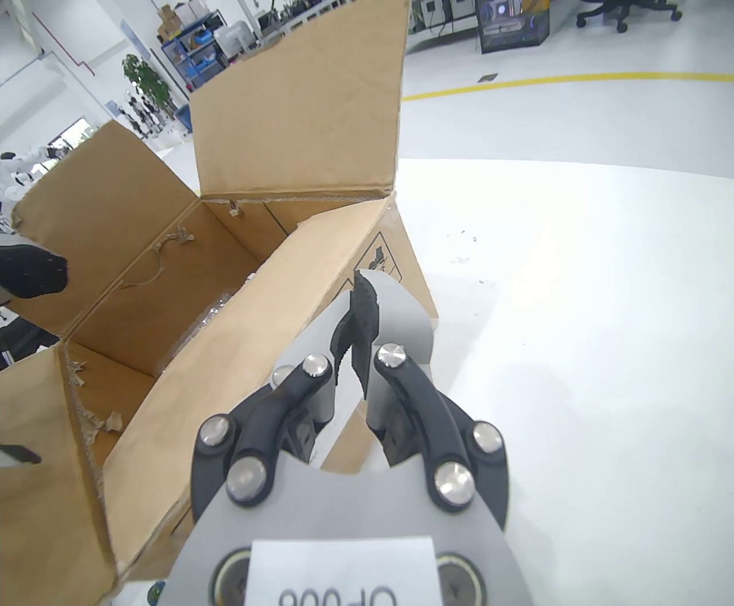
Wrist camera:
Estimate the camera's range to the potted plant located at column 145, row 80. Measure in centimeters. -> 479.8 centimeters
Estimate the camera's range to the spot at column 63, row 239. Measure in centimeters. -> 28.2 centimeters
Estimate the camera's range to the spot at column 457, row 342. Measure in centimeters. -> 26.7 centimeters
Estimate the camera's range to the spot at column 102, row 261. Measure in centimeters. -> 30.5 centimeters
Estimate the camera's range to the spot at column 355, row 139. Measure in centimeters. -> 18.7 centimeters
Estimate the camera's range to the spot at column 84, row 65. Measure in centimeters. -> 453.5 centimeters
